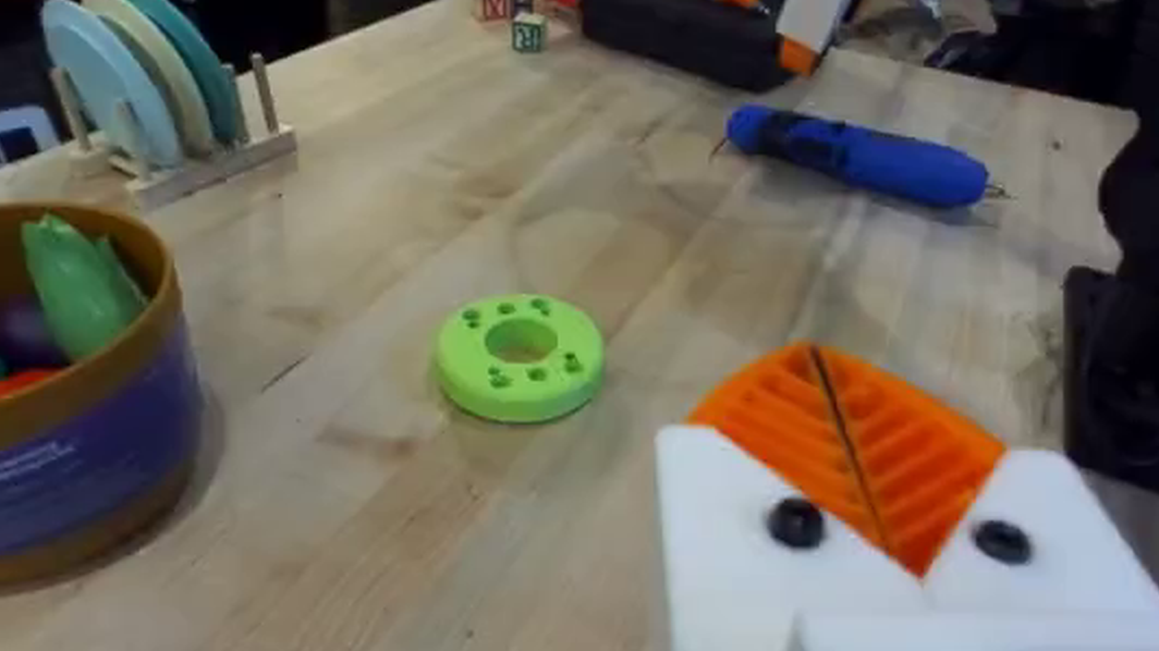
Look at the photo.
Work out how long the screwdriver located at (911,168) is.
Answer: 23.5 cm
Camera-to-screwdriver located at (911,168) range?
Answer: 60.7 cm
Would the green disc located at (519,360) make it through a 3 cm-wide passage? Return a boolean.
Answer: false
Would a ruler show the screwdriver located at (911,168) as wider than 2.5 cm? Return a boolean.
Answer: true
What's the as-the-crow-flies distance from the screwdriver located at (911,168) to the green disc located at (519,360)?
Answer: 35.9 cm
